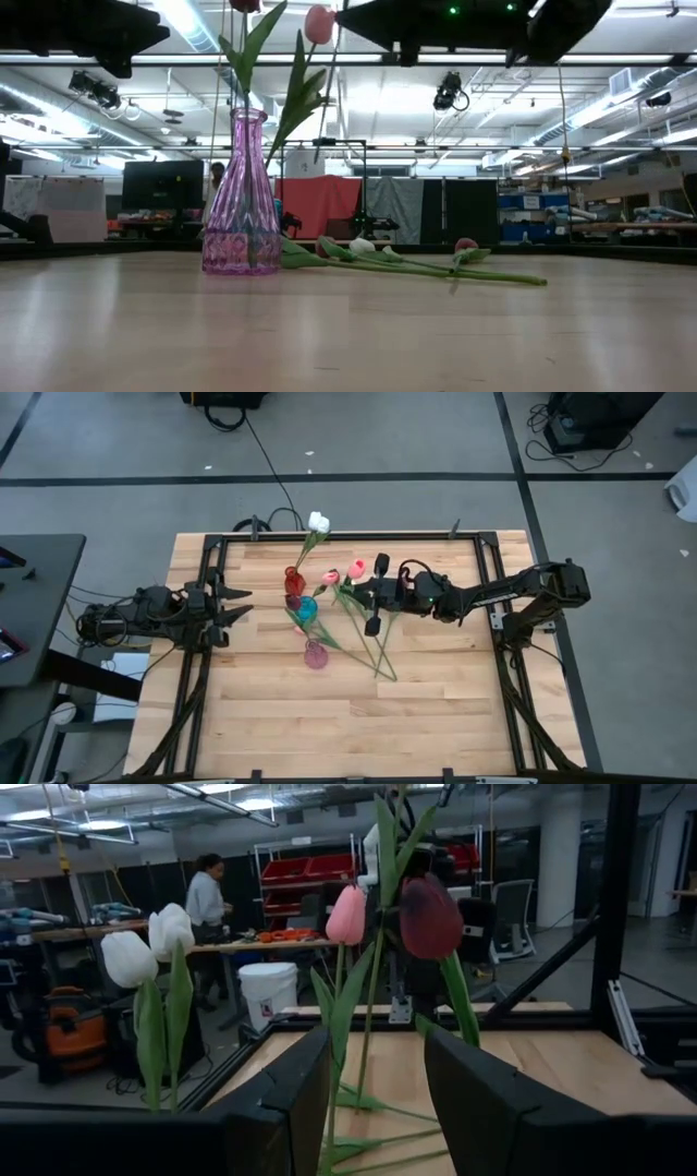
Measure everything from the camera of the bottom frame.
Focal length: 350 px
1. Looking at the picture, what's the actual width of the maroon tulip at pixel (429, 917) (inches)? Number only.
1.2
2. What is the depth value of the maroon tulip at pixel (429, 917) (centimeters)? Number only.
17.9
